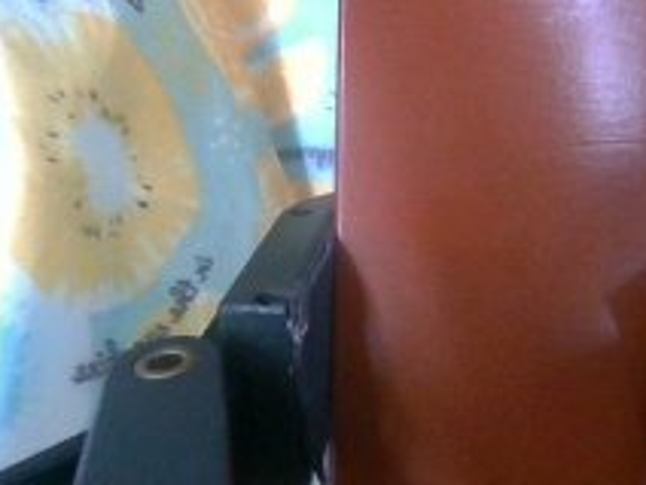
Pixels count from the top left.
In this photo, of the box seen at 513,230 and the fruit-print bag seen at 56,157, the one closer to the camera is the box.
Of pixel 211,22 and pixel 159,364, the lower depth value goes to pixel 159,364.
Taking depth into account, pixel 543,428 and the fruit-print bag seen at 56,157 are 3.2 inches apart.
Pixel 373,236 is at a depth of 3.3 inches.
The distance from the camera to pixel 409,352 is 3.2 inches.
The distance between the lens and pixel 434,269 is 3.3 inches.
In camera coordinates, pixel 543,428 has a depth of 3.1 inches.
